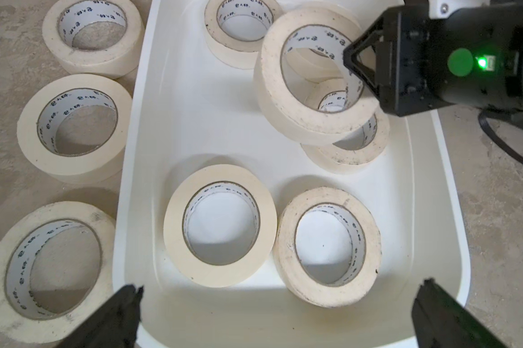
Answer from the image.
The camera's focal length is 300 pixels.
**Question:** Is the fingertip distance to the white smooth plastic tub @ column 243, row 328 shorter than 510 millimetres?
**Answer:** yes

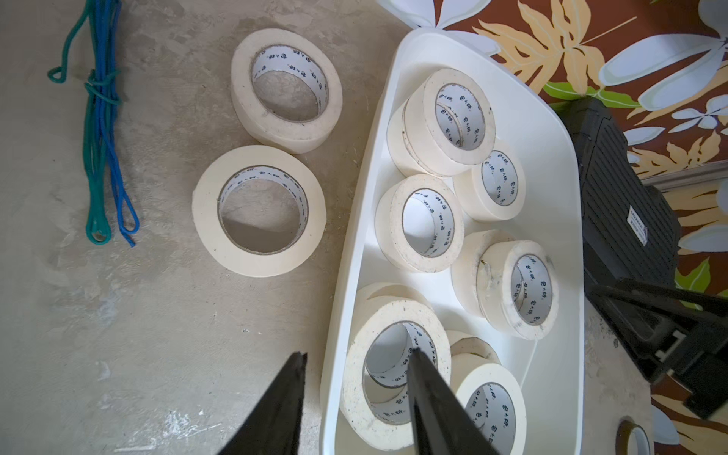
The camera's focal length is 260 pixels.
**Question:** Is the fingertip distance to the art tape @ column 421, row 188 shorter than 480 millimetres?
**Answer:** yes

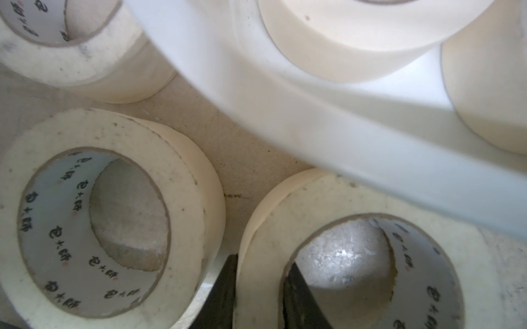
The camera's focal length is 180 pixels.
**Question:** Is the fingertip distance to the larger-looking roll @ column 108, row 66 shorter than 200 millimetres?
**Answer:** yes

